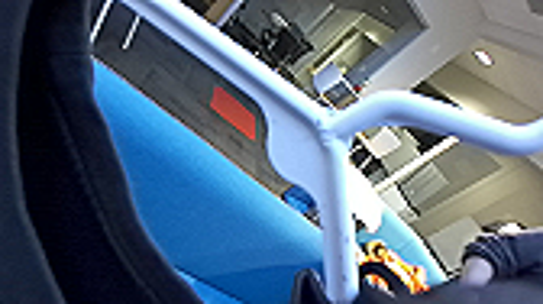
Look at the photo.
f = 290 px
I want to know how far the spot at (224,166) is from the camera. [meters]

0.768 meters.

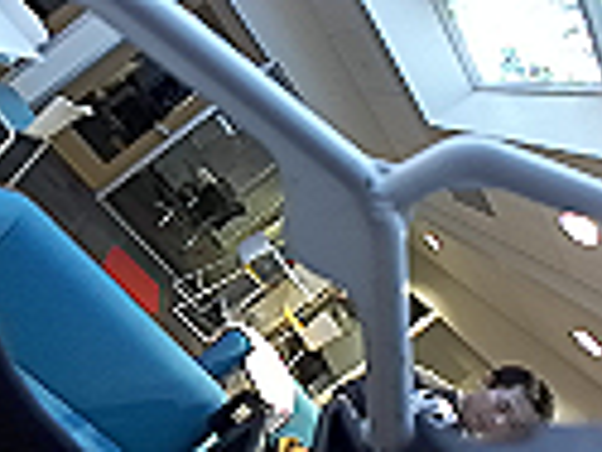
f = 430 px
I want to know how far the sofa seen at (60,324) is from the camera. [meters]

1.239 meters.

